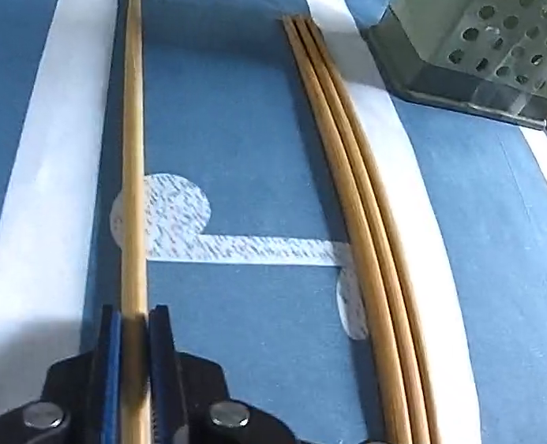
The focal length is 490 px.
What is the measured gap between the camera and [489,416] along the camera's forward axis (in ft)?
0.49

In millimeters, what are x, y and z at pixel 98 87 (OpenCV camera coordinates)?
(-63, -51, 166)

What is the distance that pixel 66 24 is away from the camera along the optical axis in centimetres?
18.1

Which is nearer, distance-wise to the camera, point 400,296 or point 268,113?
point 400,296

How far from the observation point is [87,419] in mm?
72

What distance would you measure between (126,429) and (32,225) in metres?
0.07

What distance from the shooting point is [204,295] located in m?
0.14

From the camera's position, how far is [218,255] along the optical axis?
14.6 cm

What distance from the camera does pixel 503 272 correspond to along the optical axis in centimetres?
18.9

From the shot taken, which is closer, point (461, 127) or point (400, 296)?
point (400, 296)

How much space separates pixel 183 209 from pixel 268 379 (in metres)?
0.06

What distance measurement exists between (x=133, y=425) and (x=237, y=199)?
0.08m

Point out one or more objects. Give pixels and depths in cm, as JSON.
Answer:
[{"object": "long bamboo chopstick", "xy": [132, 162], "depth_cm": 14.9}, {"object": "green perforated holder", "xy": [521, 4], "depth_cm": 18.7}]

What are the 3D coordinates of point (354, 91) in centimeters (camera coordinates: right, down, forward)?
(3.9, -5.8, 21.7)

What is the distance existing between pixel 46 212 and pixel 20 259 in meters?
0.02

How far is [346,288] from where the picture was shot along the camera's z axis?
0.514 feet

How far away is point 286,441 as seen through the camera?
73 mm

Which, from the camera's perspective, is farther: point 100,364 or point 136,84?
point 136,84
